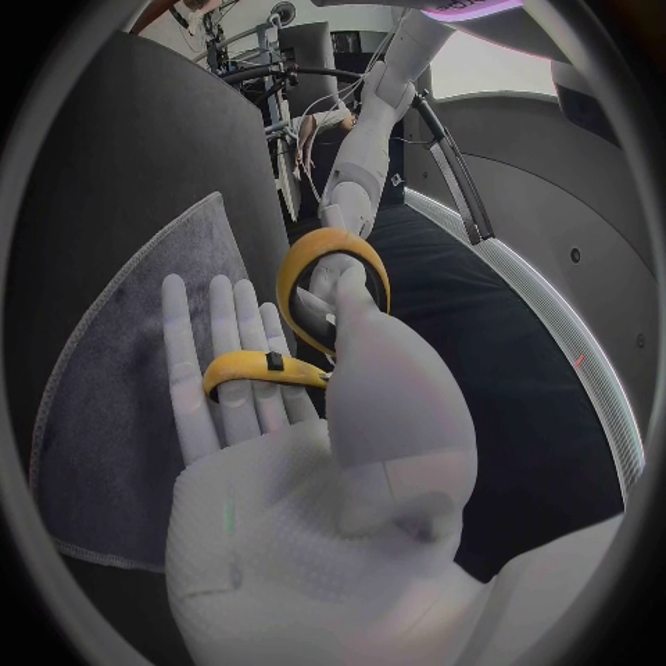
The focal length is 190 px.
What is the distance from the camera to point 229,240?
24.2cm

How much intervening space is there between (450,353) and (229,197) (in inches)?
43.15

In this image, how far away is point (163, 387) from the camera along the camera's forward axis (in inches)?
4.26

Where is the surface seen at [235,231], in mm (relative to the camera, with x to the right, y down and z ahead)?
(-151, -131, 264)

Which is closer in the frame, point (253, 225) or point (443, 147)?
point (253, 225)

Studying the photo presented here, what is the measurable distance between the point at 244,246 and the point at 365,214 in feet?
0.727

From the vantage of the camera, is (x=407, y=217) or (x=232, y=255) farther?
(x=407, y=217)

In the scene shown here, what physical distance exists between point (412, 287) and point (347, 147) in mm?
1143

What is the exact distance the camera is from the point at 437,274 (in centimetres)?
134.2

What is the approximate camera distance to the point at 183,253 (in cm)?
14.6

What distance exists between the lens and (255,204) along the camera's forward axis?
14.34 inches

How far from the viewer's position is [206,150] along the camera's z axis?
0.179 meters

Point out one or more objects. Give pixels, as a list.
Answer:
- mat [118,346]
- scissors [330,285]

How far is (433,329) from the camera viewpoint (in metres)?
1.027

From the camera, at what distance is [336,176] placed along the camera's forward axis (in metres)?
0.318

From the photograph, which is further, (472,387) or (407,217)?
(407,217)

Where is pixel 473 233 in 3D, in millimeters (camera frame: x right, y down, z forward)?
(557, -302, 551)

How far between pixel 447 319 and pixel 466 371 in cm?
32.3
